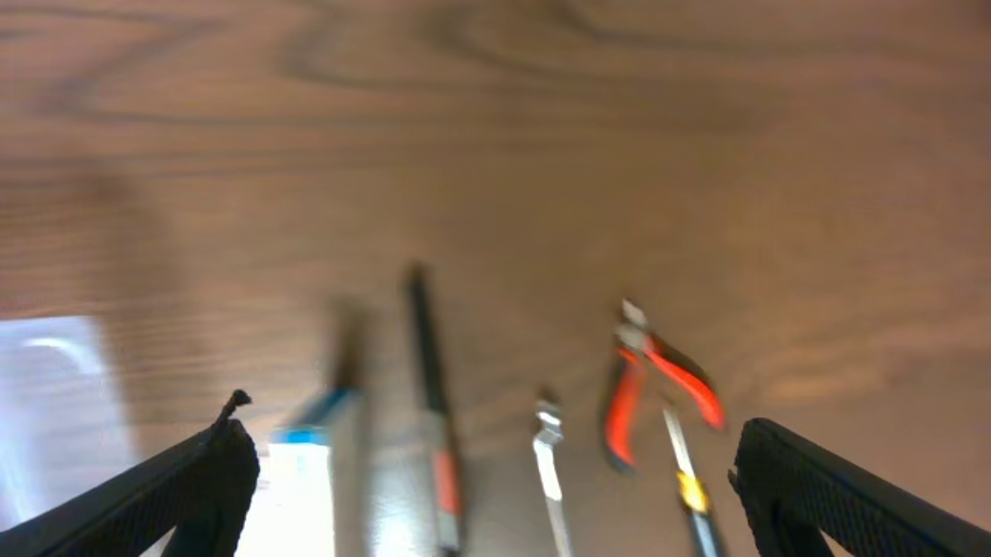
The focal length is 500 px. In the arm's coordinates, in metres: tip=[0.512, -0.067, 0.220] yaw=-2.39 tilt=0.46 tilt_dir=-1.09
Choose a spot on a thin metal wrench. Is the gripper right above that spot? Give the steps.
Thin metal wrench: pixel (548, 435)
Spot straight below the gripper: (446, 335)
Offset right in the image ≈ 0.067 m
Offset up in the image ≈ -0.067 m
Image right, in the arm's axes = (cos(yaw), sin(yaw)) = (cos(-2.39), sin(-2.39)) = (-0.731, -0.683)
Image up, in the arm's axes = (-sin(yaw), cos(yaw)) = (0.683, -0.731)
Move = offset right × image right + offset up × image up = 0.067 × (-0.731, -0.683) + (-0.067) × (0.683, -0.731) = (-0.095, 0.003) m
Target = tip + move = (0.512, -0.067) + (-0.095, 0.003) = (0.417, -0.064) m
Distance to move = √((-0.095)² + 0.003²) = 0.095 m
Lined up (within 0.02 m)? 0.095 ≥ 0.02, so no
